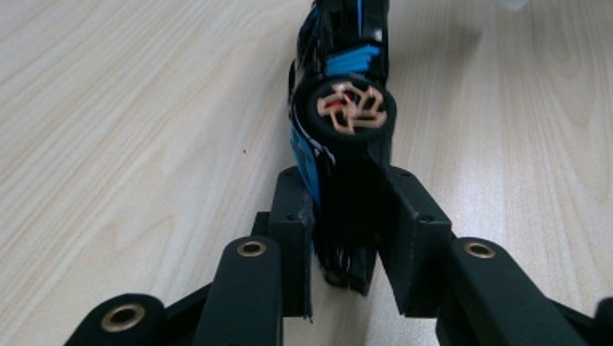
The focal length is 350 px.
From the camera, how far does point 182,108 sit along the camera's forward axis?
7.06 inches

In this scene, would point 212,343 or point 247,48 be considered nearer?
point 212,343

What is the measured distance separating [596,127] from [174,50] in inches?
9.00

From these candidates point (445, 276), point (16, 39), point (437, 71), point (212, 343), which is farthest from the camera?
point (16, 39)

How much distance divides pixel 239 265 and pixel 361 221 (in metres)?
0.03

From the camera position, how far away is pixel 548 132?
16.2cm

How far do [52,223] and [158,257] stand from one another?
5.0cm

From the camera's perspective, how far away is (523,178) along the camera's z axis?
0.15m

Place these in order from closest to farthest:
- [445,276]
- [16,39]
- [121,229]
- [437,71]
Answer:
[445,276] → [121,229] → [437,71] → [16,39]

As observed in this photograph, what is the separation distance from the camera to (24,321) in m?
0.12

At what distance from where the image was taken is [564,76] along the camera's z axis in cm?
18.4

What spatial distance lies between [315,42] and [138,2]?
21.3 cm

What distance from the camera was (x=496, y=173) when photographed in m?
0.15

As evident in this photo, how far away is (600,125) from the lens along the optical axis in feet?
0.53

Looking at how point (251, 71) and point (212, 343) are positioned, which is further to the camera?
point (251, 71)

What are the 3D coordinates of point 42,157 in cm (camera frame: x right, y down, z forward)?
(-12.3, -0.7, 16.4)

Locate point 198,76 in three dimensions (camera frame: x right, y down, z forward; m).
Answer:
(-0.060, -0.054, 0.194)

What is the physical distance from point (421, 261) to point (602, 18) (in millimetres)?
246

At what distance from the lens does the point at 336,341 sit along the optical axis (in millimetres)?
113

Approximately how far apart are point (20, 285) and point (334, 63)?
0.453 feet

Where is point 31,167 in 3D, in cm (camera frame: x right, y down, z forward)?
(-12.6, -0.3, 16.1)

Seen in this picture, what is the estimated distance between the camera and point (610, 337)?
0.169 feet

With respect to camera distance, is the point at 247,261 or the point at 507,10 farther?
the point at 507,10
